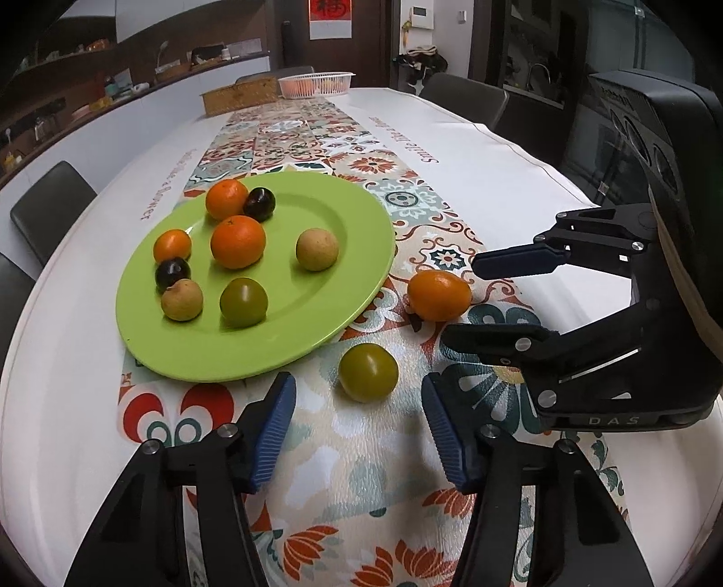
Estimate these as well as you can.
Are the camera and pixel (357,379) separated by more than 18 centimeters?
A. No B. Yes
A
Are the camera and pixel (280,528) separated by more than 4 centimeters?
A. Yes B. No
A
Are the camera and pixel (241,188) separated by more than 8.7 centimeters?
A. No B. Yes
B
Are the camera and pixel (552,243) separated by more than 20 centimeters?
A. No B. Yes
A
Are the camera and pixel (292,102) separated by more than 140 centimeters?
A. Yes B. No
B
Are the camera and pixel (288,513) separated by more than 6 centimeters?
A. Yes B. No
A
